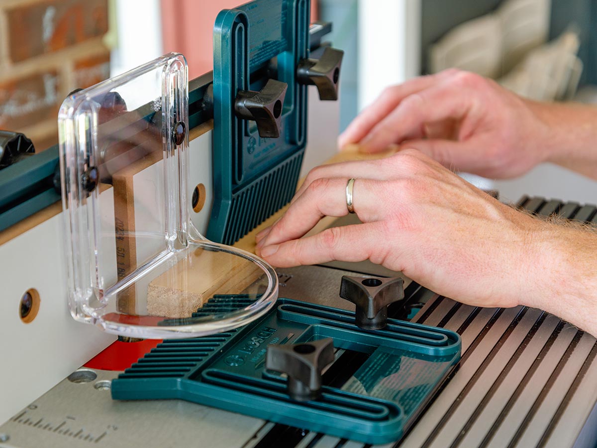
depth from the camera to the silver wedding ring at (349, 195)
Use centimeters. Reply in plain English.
The camera sees the silver wedding ring at (349, 195) at a depth of 67.5 cm.
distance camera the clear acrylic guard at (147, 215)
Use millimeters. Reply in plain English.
In this image, the depth of the clear acrylic guard at (147, 215) is roughly 633 mm.
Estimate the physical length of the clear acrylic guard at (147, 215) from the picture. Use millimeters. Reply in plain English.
At full length, the clear acrylic guard at (147, 215) measures close to 141 mm.
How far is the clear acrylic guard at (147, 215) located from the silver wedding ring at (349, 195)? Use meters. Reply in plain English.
Going straight from the clear acrylic guard at (147, 215) to the silver wedding ring at (349, 195) covers 0.121 m.
